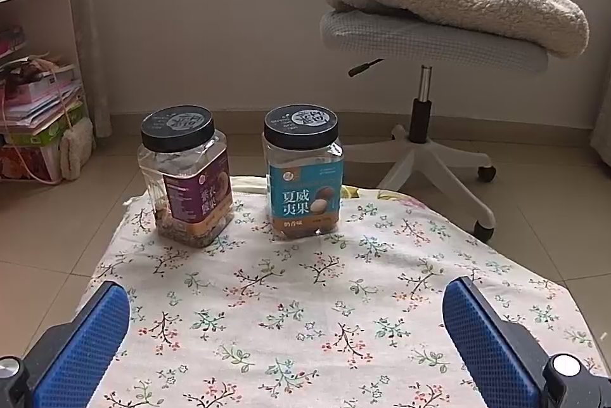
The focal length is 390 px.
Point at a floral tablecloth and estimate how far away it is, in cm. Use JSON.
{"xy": [295, 367], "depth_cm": 35.7}
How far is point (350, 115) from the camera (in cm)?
139.0
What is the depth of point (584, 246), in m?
0.843
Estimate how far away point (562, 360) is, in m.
0.063
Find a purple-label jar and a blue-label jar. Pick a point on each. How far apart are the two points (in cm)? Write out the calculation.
Purple-label jar: pixel (187, 177), depth: about 45.4 cm
Blue-label jar: pixel (303, 172), depth: about 47.3 cm
Gap in the image plane: about 13.8 cm
Depth gap = 47.3 - 45.4 = 1.9 cm
Distance = sqrt(gap in the image plane^2 + depth gap^2) = sqrt(13.8^2 + 1.9^2) = 13.9 cm
